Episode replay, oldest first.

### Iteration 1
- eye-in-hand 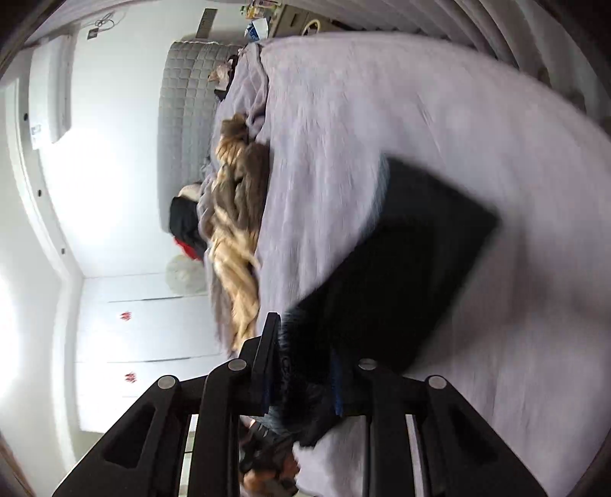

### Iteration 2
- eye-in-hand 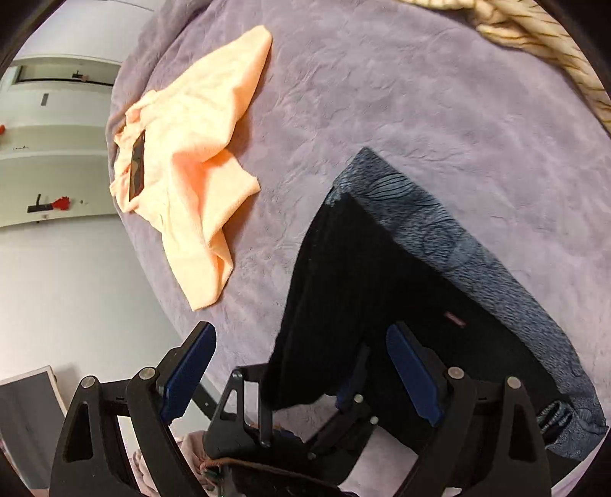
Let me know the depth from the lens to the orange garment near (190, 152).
Around 0.8 feet.
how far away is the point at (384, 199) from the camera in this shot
Its depth is about 0.6 feet.
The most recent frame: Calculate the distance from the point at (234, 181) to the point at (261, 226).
Roughly 0.2 feet.
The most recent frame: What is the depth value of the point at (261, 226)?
I'd say 0.8 feet.
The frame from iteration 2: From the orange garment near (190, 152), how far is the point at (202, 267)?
I get 0.5 feet.
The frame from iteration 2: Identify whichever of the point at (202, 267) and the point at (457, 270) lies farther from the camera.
That would be the point at (202, 267).
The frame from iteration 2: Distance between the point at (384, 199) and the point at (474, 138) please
My estimate is 0.3 feet.
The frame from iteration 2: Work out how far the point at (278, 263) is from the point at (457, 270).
It's about 0.5 feet.
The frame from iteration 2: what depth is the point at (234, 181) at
It's 0.8 feet away.
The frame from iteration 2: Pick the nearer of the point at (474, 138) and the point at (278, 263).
Closer: the point at (474, 138)
